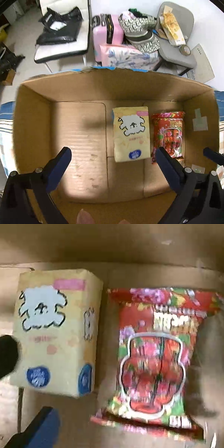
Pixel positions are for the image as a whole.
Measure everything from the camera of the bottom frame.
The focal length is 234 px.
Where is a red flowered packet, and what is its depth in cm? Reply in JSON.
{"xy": [157, 352], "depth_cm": 16.1}
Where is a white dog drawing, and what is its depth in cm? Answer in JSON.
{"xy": [42, 305], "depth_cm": 15.6}
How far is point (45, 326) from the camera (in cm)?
15.6
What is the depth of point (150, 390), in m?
0.16
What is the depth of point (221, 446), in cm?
18.4
